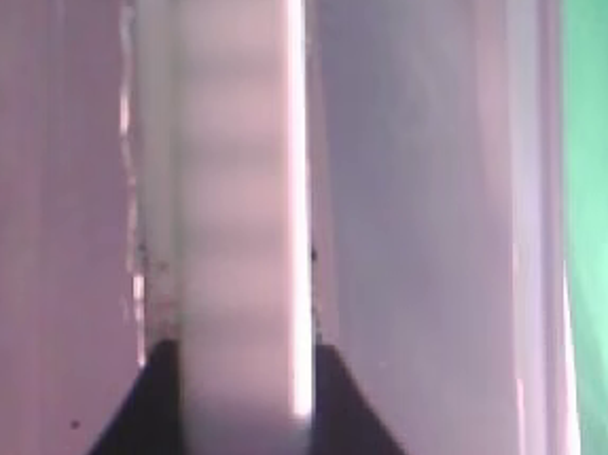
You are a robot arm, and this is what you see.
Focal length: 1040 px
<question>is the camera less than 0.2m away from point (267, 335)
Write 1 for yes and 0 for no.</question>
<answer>1</answer>
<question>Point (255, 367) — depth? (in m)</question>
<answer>0.096m.</answer>
